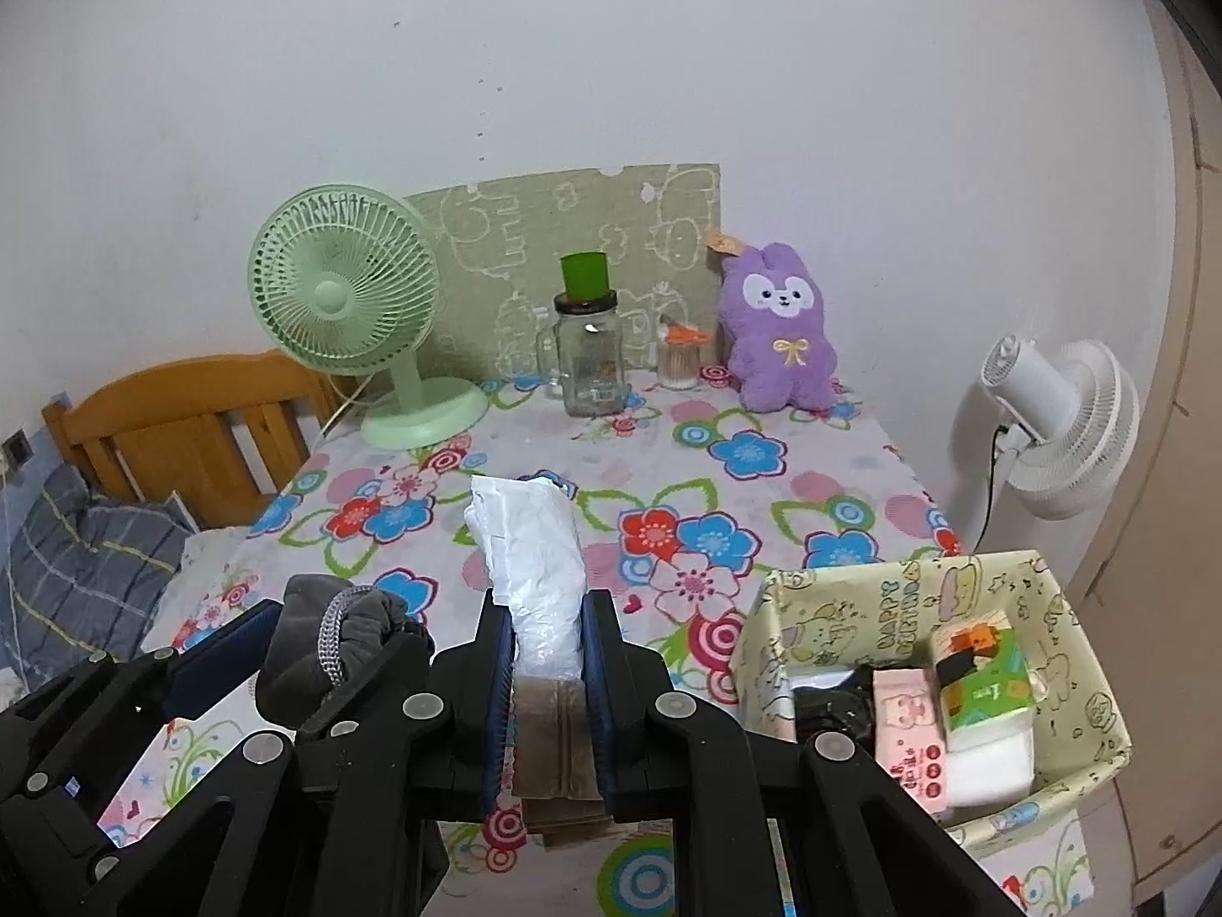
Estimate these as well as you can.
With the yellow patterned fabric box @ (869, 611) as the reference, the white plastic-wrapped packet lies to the left in the picture.
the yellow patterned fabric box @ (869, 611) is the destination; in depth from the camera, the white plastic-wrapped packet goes farther
